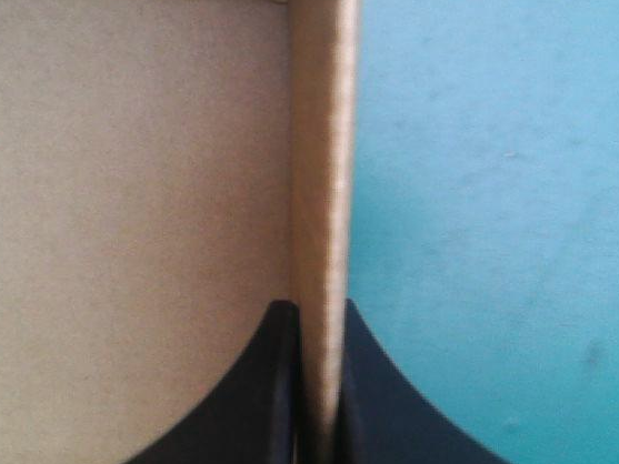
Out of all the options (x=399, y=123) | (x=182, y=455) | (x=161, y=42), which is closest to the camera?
(x=182, y=455)

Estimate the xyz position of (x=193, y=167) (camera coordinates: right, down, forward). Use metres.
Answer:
(-0.034, -0.019, 0.161)

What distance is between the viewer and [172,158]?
15.9 centimetres

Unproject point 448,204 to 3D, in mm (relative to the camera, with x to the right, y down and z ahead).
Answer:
(48, -9, 190)

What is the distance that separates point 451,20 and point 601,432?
160 millimetres

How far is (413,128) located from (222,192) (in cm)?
6.8

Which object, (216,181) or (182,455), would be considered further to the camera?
(216,181)

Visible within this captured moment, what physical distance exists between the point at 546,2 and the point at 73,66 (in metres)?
0.15

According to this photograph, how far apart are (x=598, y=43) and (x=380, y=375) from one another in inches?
5.88

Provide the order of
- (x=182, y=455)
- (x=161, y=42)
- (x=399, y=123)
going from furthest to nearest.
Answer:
(x=399, y=123)
(x=161, y=42)
(x=182, y=455)

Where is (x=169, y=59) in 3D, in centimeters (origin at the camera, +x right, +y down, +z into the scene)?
(-3.9, -4.8, 15.1)

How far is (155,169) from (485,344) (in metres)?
0.13

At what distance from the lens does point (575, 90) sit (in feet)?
0.60

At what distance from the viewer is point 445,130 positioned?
18.4 cm

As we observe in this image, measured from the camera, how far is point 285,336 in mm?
101

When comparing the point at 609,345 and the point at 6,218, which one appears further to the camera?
the point at 609,345

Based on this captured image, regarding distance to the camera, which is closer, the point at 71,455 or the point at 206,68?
the point at 206,68

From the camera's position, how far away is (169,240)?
16.7 centimetres

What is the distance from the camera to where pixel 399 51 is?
177 millimetres

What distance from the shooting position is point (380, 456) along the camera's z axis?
0.222 ft

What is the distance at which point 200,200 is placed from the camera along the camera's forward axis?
16.4cm

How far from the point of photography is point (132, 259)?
16.8 centimetres

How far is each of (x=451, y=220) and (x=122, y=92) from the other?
0.11 meters
